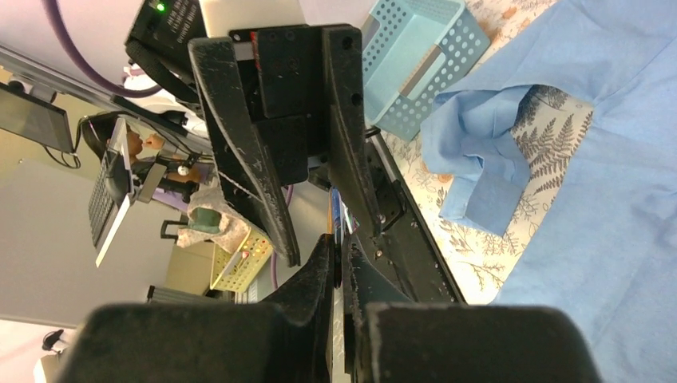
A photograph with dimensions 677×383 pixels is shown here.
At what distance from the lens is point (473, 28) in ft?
1.58

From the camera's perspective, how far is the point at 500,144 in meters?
0.42

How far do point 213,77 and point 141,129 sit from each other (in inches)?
26.83

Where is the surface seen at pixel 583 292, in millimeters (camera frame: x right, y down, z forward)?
(205, 82, 289)

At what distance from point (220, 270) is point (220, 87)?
805 mm

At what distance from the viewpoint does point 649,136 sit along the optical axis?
0.971 feet

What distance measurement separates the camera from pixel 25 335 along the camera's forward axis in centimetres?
207.0

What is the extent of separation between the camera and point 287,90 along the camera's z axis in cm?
20.3

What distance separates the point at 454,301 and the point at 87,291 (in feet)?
7.05

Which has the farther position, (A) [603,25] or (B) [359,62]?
(A) [603,25]

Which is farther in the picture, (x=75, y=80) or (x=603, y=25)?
(x=75, y=80)

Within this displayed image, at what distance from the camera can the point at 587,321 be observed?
0.925 feet

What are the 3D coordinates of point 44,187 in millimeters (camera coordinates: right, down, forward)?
(-1867, -47, 2141)

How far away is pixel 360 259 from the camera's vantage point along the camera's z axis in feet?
0.35

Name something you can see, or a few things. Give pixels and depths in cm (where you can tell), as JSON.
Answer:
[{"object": "clothing", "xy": [607, 238], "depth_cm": 28.9}, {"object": "brooch", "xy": [336, 214]}]

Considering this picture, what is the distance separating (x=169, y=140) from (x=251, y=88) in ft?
2.21

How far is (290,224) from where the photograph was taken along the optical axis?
0.17m

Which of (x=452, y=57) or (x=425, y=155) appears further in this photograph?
(x=452, y=57)
